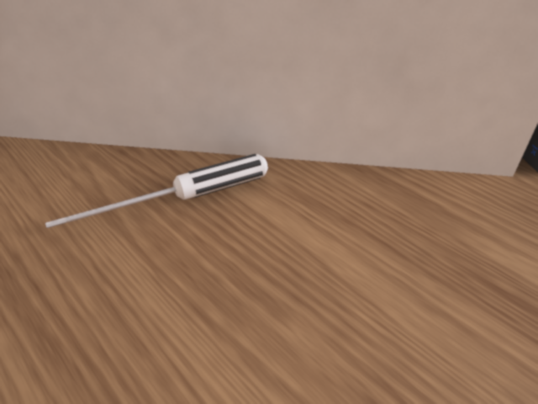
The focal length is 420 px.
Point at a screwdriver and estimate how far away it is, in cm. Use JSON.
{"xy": [194, 183], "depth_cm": 24.5}
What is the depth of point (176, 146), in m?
0.294
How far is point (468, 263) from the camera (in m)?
0.214
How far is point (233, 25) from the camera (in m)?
0.236
